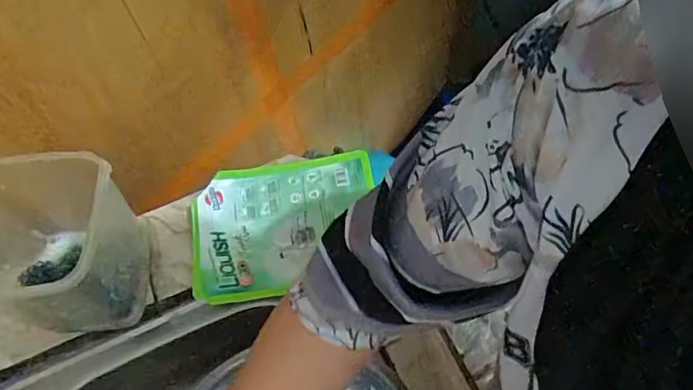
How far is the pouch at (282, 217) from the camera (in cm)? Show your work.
Opposite edges: (200, 193), (367, 192)
Real span ≈ 18.2 cm
Span in pixels = √((367 − 200)² + (193 − 192)²) = 167 px
Focal length ≈ 530 px
Depth = focal length × real span ÷ span in pixels = 530 × 18.2 ÷ 167 = 57.8 cm
